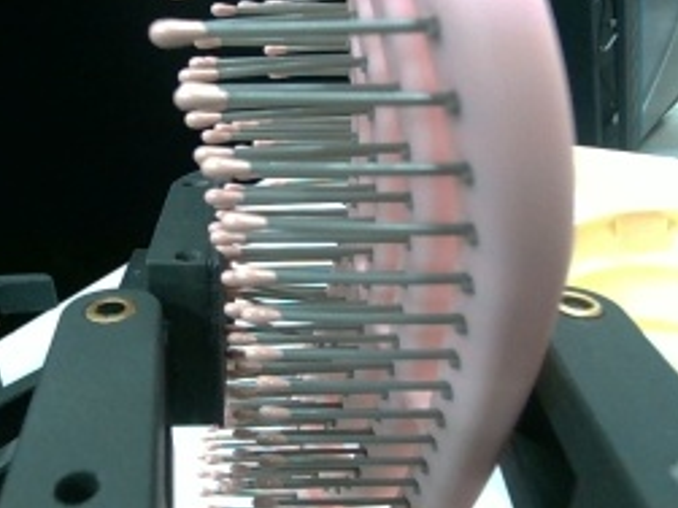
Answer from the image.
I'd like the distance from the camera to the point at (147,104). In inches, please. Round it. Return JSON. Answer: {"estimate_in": 45}
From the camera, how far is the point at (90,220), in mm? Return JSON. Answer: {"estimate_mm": 1152}
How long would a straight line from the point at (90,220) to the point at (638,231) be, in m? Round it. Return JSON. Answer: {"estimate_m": 1.09}
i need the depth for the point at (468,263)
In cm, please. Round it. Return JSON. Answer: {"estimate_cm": 7}
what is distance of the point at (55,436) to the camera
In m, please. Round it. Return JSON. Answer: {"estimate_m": 0.05}
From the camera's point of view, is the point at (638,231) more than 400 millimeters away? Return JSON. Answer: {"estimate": false}
